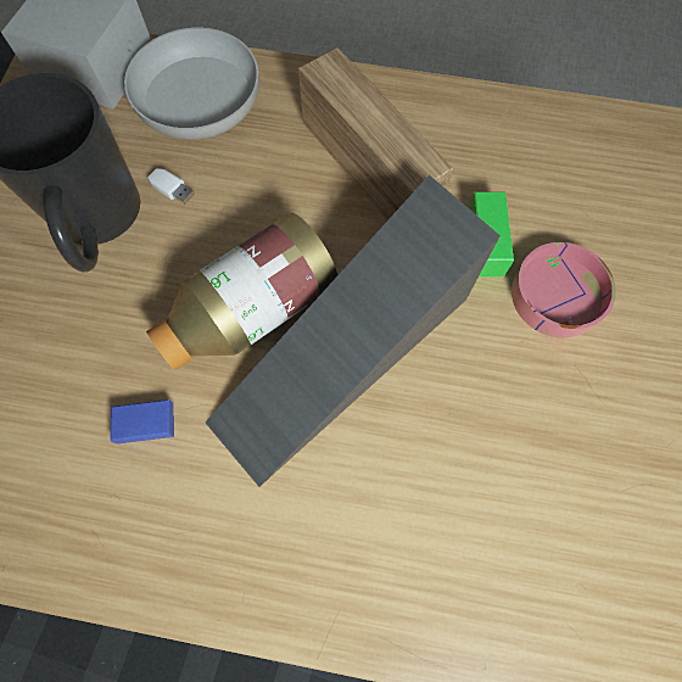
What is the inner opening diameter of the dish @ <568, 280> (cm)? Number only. 6.1
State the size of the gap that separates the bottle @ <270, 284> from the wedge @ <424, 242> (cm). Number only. 0.6
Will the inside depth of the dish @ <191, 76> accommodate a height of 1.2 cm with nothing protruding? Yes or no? Yes.
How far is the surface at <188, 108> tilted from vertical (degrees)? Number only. 90
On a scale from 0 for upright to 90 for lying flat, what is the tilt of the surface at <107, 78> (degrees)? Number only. 0
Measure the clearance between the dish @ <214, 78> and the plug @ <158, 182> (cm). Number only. 2.8
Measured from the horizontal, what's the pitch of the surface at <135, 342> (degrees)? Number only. 0
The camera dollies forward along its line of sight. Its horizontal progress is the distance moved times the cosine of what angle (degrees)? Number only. 70
